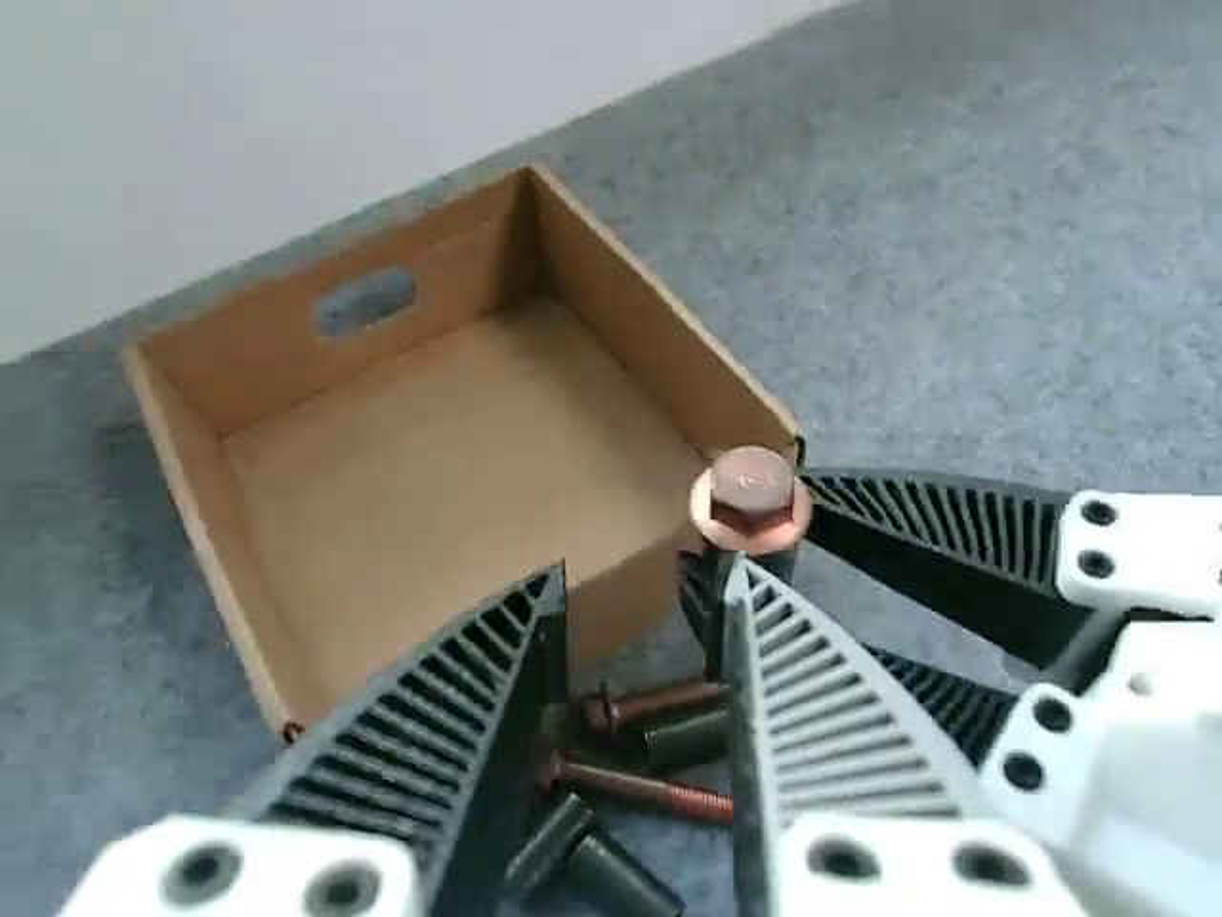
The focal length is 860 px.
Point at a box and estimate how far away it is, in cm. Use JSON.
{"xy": [472, 400], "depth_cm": 38.8}
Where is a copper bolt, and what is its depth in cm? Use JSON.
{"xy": [608, 715], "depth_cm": 28.7}
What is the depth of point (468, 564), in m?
0.336
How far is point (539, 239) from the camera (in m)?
0.399
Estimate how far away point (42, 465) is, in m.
0.395
